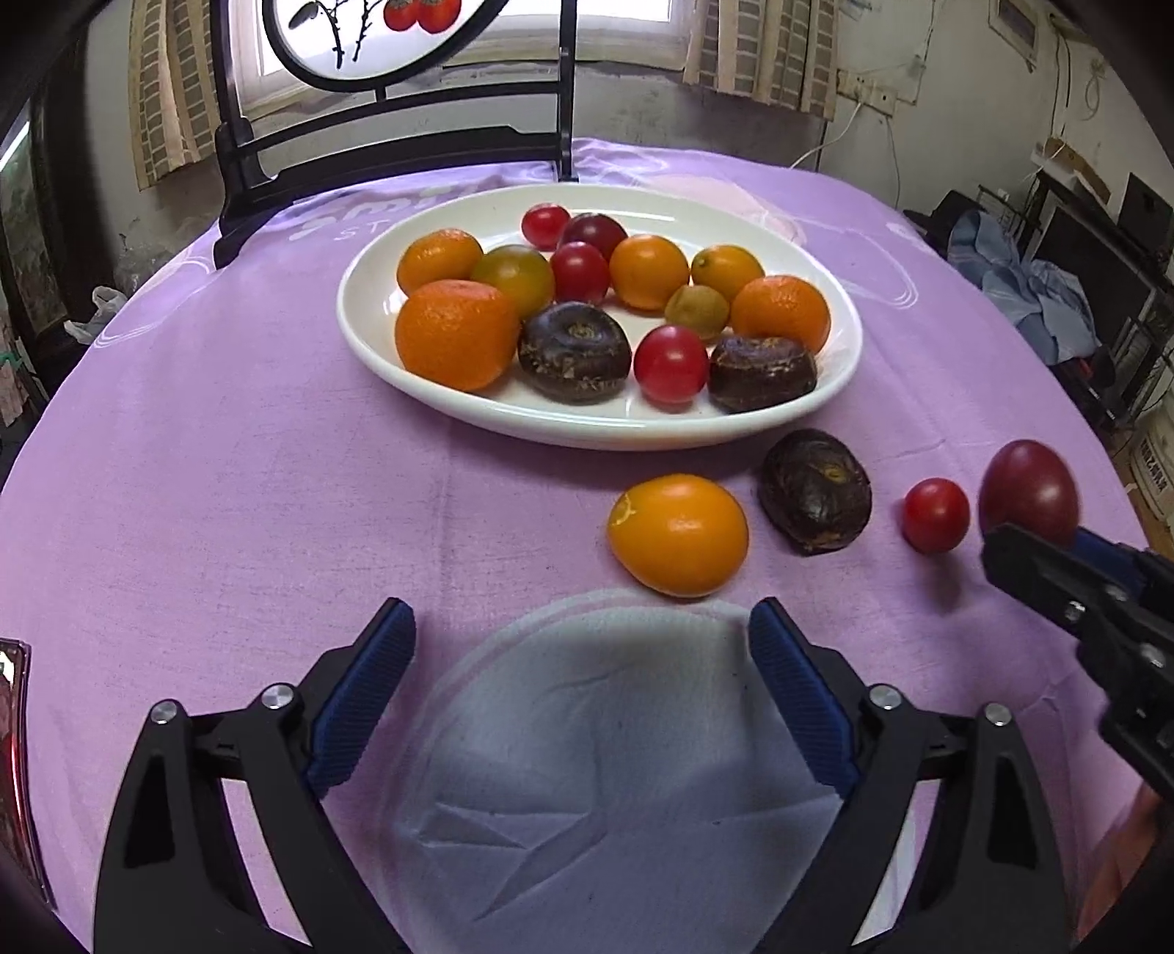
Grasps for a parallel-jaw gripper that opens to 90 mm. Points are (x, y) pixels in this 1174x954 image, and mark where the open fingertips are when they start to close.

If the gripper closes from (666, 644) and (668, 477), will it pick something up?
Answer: No

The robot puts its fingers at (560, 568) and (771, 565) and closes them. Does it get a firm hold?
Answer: Yes

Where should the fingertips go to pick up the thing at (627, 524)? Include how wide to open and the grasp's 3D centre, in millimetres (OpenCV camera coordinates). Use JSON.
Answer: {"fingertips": [[571, 554], [759, 551]], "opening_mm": 59, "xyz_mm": [27, 21, 131]}

